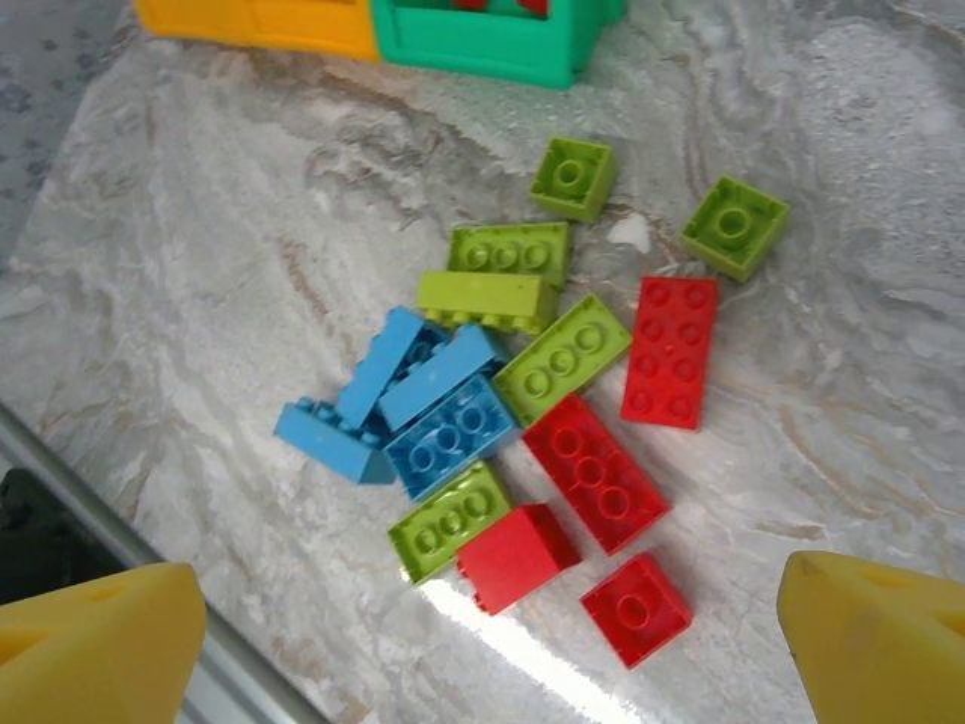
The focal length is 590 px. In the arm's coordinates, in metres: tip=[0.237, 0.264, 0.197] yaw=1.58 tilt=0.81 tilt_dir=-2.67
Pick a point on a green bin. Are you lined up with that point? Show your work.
Green bin: pixel (483, 49)
Where the gripper would land if lowered straight down: (670, 539)
Offset right in the image: about -0.060 m
Offset up in the image: about 0.240 m
Image right, in the arm's axes = (cos(yaw), sin(yaw)) = (cos(1.58), sin(1.58)) = (-0.009, 1.000)
Image up, in the arm's axes = (-sin(yaw), cos(yaw)) = (-1.000, -0.009)
Move = offset right * image right + offset up * image up = -0.060 * (-0.009, 1.000) + 0.240 * (-1.000, -0.009) = (-0.239, -0.062) m
New position = tip + move = (0.237, 0.264) + (-0.239, -0.062) = (-0.002, 0.202) m
Distance to move = sqrt((-0.239)^2 + (-0.062)^2) = 0.247 m
Lined up (within 0.02 m)? 0.247 >= 0.02, so no
